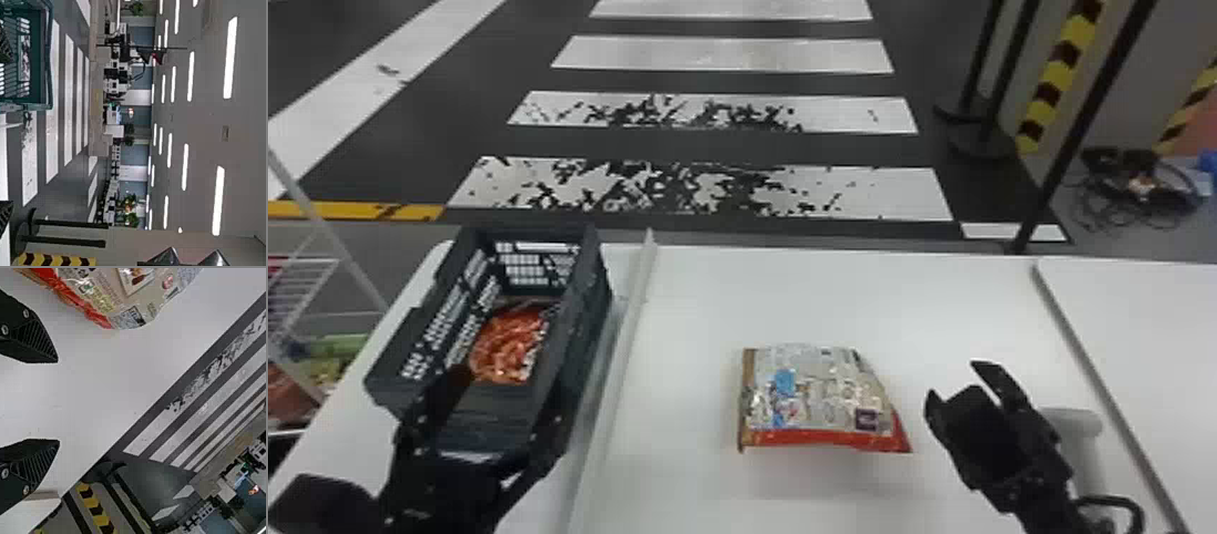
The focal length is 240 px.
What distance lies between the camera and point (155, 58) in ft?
21.132

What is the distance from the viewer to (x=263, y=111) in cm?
311.8

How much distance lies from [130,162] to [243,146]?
10093mm

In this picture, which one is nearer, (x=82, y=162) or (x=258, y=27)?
(x=258, y=27)

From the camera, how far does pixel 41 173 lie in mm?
2958

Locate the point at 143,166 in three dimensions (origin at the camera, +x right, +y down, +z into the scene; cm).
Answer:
(52.6, 184.7, 1333.2)

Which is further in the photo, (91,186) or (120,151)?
(120,151)

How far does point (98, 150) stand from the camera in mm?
6762

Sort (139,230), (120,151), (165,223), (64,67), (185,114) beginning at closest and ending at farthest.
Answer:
(139,230)
(64,67)
(185,114)
(165,223)
(120,151)

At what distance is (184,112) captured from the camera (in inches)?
278.02

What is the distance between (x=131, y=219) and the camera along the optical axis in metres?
9.924

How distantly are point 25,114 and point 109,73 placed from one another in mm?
7089

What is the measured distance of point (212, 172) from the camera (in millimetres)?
4724

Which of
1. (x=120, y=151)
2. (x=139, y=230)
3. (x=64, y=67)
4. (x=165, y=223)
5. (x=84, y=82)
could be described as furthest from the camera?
(x=120, y=151)

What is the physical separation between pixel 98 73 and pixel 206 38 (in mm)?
3173

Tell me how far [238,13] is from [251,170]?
7.834ft

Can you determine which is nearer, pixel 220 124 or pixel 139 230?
pixel 139 230

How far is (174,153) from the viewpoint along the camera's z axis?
8.124 meters

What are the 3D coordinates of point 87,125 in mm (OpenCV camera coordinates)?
(-1213, -189, 6191)

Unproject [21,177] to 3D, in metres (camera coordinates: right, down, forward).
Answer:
(-1.150, 0.465, 2.358)

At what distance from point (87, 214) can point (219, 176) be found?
4084 millimetres

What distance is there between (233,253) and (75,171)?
328.1 centimetres

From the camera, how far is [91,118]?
22.372 ft
